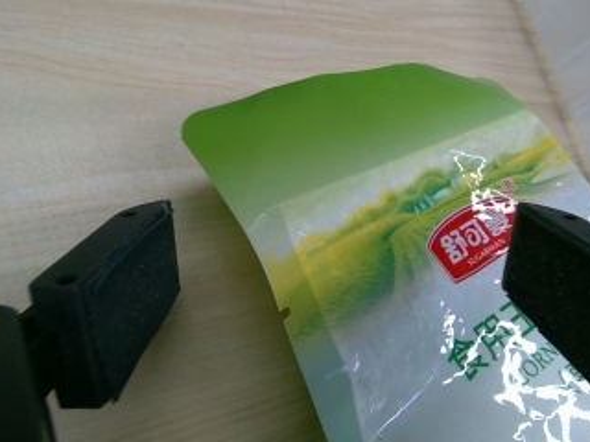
(1) For this image, determine the depth of point [259, 124]. A rough figure will do.
Solution: 4 in
(2) From where this photo was taken, how far away is point [388, 157]? A rough figure will do.
Solution: 5 in
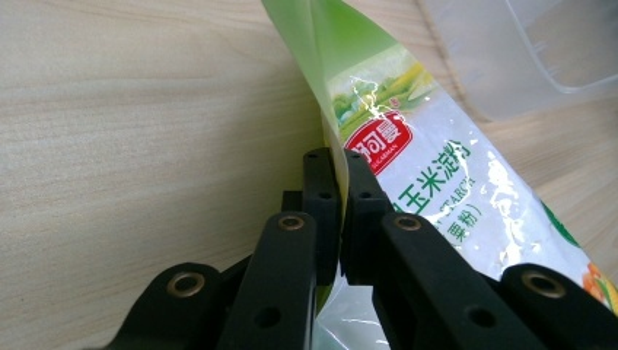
(3) For this image, determine the depth of point [462, 61]. A rough figure will do.
Solution: 8 in
(4) From where this photo was taken, how far away is point [338, 206]? A rough figure will do.
Solution: 3 in
